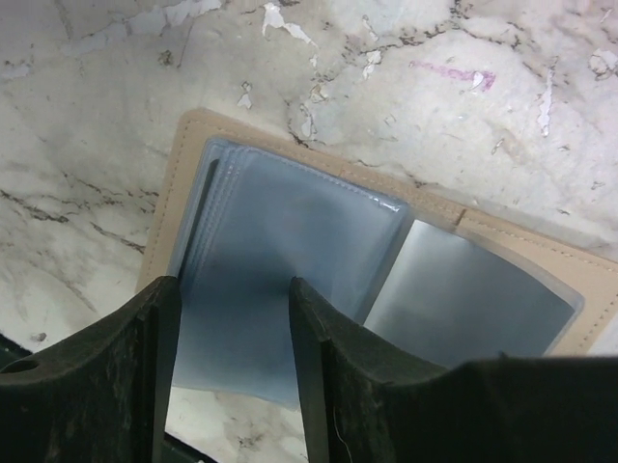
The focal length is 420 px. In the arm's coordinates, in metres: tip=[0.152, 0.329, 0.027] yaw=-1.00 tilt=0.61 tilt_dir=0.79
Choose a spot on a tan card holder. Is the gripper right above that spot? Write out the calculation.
Tan card holder: at (602, 280)
Going straight down, the gripper lands at: (236, 280)
Offset right in the image ≈ 0.128 m
Offset up in the image ≈ 0.002 m
Image right, in the arm's axes = (cos(yaw), sin(yaw)) = (cos(-1.00), sin(-1.00)) = (0.540, -0.841)
Image up, in the arm's axes = (-sin(yaw), cos(yaw)) = (0.841, 0.540)
Move = offset right × image right + offset up × image up = 0.128 × (0.540, -0.841) + 0.002 × (0.841, 0.540) = (0.071, -0.107) m
Target = tip + move = (0.152, 0.329) + (0.071, -0.107) = (0.223, 0.222) m
Distance to move = √(0.071² + (-0.107)²) = 0.128 m
Lined up (within 0.02 m)? 0.128 ≥ 0.02, so no
